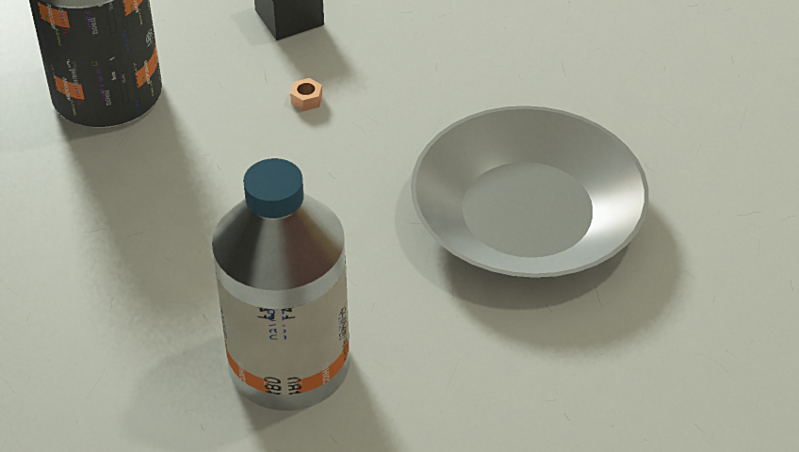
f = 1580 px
the nut seen at x=306, y=88 range from camera (cm) = 105
the bottle seen at x=283, y=291 range from camera (cm) = 81
the plate seen at x=529, y=191 depth (cm) = 99
the spot at x=468, y=173 distance to camera (cm) = 100
deeper of the spot at x=755, y=146 and the spot at x=244, y=336 = spot at x=755, y=146
estimated depth of the spot at x=236, y=253 (cm) = 81
the spot at x=641, y=330 distance from lens (cm) = 92
viewer distance to the spot at x=605, y=214 (cm) = 97
